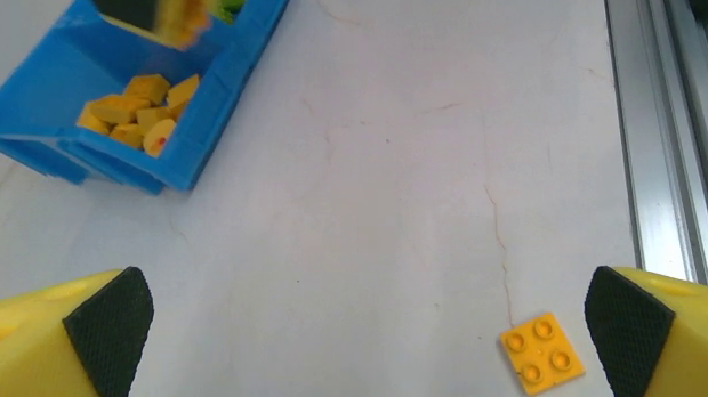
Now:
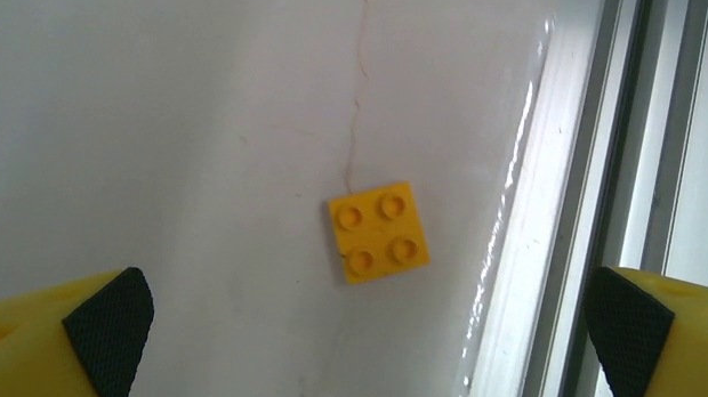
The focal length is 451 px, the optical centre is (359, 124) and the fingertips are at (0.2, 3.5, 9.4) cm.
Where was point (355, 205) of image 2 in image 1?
[517, 332]
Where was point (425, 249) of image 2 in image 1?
[578, 360]
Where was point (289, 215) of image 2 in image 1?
[476, 351]
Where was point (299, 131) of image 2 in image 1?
[470, 292]
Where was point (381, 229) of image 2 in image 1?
[540, 347]
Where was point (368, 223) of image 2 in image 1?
[529, 344]
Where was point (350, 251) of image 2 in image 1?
[522, 368]
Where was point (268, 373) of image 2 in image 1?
out of view
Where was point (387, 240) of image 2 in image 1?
[546, 354]
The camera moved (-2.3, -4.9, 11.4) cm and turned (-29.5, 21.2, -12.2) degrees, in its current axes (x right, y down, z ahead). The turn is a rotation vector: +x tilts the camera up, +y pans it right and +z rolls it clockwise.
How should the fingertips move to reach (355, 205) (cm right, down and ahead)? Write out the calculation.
Match in image 1: (517, 332)
Lens distortion: small
Corrected for the turn = (517, 332) rotated by (29.5, -21.2, 12.2) degrees = (318, 90)
Disparity in y = 90 − 205 = -115 px
Pixels from centre = 90 − 124 = -34 px
Depth = (focal length × move down − pixels from centre × move ahead) / disparity = (451 × (-4.9) − (-34) × 11.4) / (-115) = (-2209.9 − (-387.6)) / (-115) = -1822.3 / (-115) = 15.8 cm
Right of the camera = (x − centre x) × depth / focal length = (355 − 359) × 15.8 / 451 = -0.1 cm
Down from the camera = (y − centre y) × depth / focal length = (205 − 124) × 15.8 / 451 = 2.8 cm
From the fingertips = (right, down, depth) − fingertips = (-0.1, 2.8, 15.8) − (0.2, 3.5, 9.4) = (-0.3, -0.7, 6.4) cm
Between the fingers? no
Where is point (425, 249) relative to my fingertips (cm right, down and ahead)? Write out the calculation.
Match in image 1: (578, 360)
Lens distortion: small
Corrected for the turn = (578, 360) rotated by (29.5, -21.2, 12.2) degrees = (360, 117)
Disparity in y = 117 − 249 = -132 px
Pixels from centre = 117 − 124 = -7 px
Depth = (focal length × move down − pixels from centre × move ahead) / disparity = (451 × (-4.9) − (-7) × 11.4) / (-132) = (-2209.9 − (-79.8)) / (-132) = -2130.1 / (-132) = 16.1 cm
Right of the camera = (x − centre x) × depth / focal length = (425 − 359) × 16.1 / 451 = 2.4 cm
Down from the camera = (y − centre y) × depth / focal length = (249 − 124) × 16.1 / 451 = 4.5 cm
From the fingertips = (right, down, depth) − fingertips = (2.4, 4.5, 16.1) − (0.2, 3.5, 9.4) = (2.2, 1.0, 6.7) cm
Between the fingers? no
